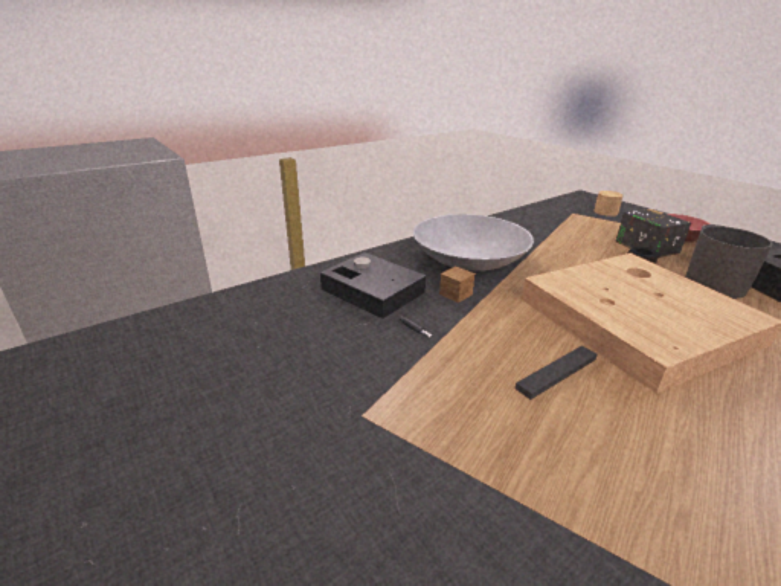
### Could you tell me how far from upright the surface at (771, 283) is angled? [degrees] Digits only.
0

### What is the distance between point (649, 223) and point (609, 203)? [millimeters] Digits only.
184

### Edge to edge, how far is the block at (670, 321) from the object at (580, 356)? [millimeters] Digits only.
11

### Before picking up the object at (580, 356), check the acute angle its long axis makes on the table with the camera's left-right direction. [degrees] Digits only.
35

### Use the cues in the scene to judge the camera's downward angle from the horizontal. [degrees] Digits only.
29

